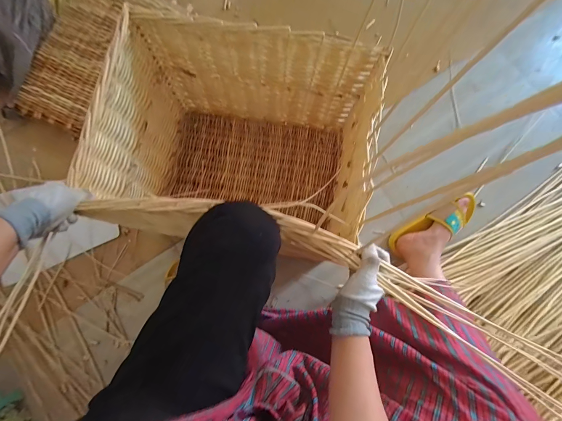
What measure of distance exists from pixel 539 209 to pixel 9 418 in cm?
146.8

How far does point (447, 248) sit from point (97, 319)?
0.984 metres

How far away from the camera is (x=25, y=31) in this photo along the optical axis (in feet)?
2.839

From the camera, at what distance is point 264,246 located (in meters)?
0.396

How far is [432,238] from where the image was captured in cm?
70.7

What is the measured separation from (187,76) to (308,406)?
759 mm

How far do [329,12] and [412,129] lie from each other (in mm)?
470

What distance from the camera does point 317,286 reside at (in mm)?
782

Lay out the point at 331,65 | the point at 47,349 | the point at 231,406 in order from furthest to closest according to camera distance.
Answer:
the point at 47,349
the point at 331,65
the point at 231,406

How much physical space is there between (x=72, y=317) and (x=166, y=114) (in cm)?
60.8

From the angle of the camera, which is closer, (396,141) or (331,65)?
(331,65)

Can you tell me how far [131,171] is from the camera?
2.066ft

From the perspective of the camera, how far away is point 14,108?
845 mm

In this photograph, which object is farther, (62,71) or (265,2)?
(265,2)

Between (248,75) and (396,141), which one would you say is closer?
(248,75)

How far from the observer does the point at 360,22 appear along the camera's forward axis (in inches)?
35.71

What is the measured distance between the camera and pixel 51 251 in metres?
0.754

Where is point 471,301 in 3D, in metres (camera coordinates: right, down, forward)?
(0.500, 0.240, 0.724)

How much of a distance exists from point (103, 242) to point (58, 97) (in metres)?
0.451

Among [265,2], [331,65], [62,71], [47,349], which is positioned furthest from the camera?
[265,2]

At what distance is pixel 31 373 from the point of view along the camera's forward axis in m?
0.721

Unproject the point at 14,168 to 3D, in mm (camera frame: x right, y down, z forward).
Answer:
(-781, -123, 816)

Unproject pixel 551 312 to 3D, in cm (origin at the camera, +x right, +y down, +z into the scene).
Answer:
(70.2, 26.6, 71.4)
